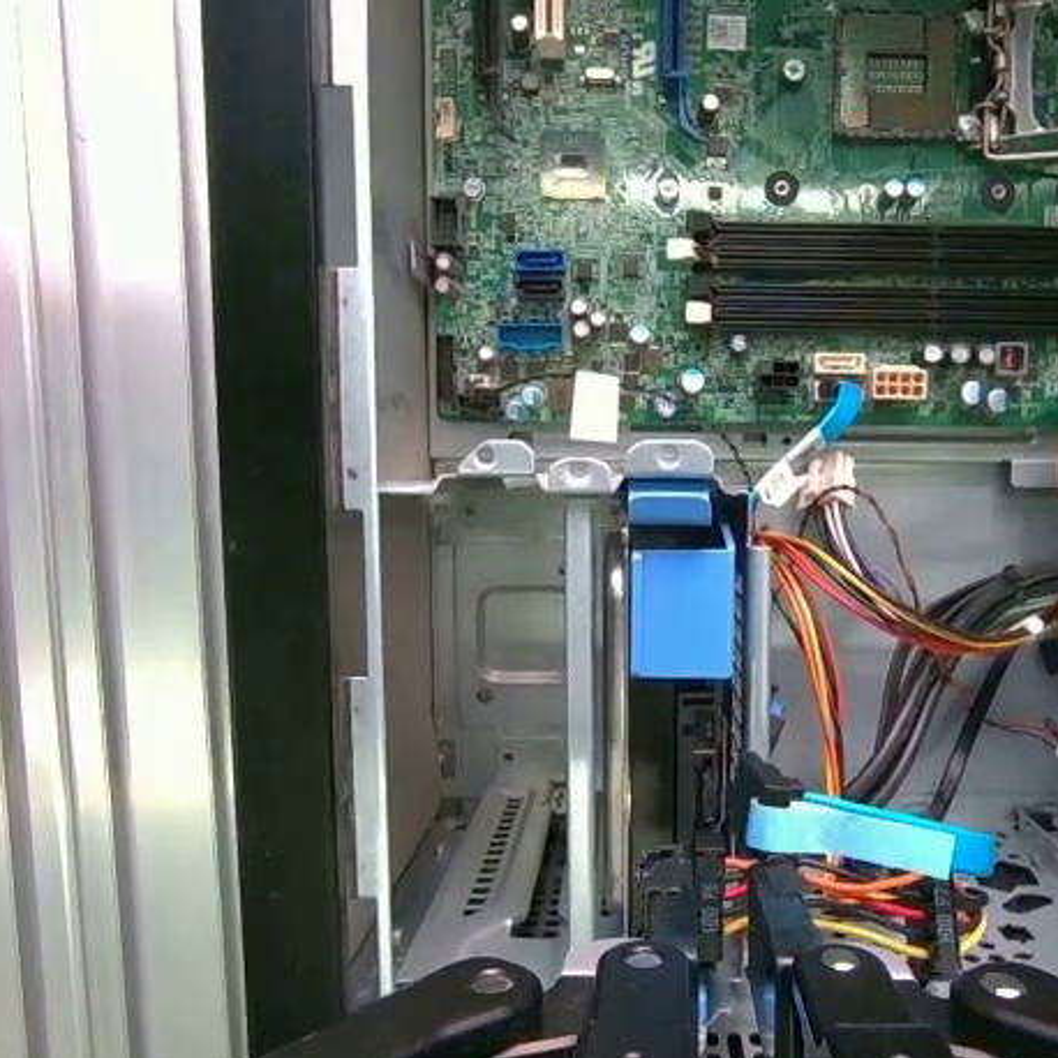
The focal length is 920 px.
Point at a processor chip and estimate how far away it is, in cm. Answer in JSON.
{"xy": [897, 58], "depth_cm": 31.7}
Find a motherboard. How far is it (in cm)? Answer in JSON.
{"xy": [733, 206], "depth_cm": 32.1}
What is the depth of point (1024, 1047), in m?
0.100
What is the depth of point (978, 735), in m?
0.352
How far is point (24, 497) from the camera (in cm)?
34.3
